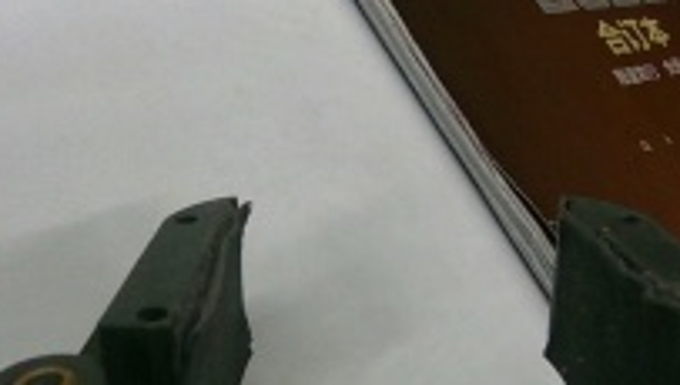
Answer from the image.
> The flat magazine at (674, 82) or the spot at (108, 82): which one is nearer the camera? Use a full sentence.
Comparing how far the flat magazine at (674, 82) and the spot at (108, 82) are from the camera, the nearer is the spot at (108, 82).
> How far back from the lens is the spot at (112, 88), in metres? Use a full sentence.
The distance between the lens and the spot at (112, 88) is 0.142 m.
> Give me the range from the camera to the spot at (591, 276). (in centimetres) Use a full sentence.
From the lens, the spot at (591, 276) is about 9.0 cm away.
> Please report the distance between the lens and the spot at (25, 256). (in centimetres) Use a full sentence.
The distance from the camera to the spot at (25, 256) is 11.7 cm.
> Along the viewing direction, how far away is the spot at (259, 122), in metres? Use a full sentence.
The distance from the camera to the spot at (259, 122) is 0.155 m.
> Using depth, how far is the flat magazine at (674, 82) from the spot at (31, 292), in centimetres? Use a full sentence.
The flat magazine at (674, 82) and the spot at (31, 292) are 20.7 cm apart.
